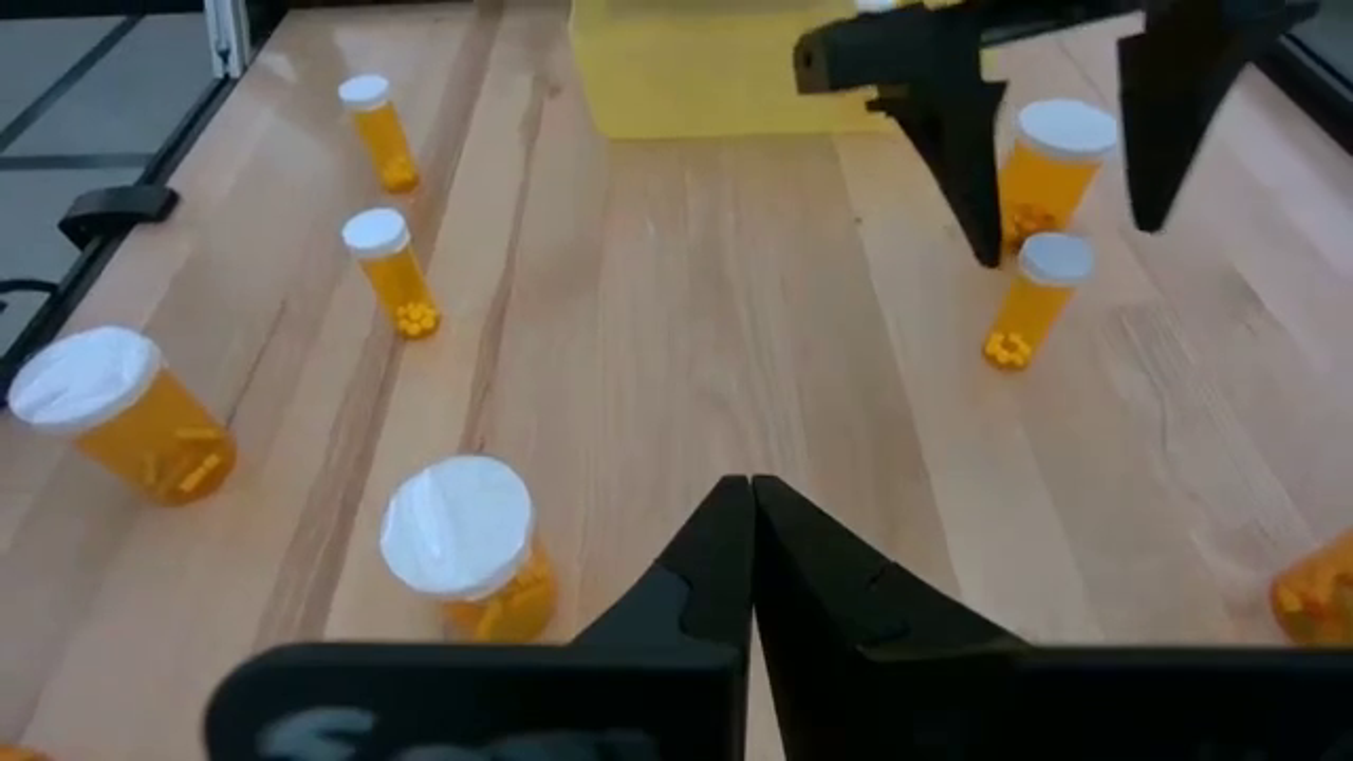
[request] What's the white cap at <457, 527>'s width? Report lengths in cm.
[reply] about 4.4 cm
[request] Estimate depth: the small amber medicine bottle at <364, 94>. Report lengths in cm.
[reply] about 36.3 cm
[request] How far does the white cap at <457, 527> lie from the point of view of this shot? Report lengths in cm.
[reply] about 20.1 cm
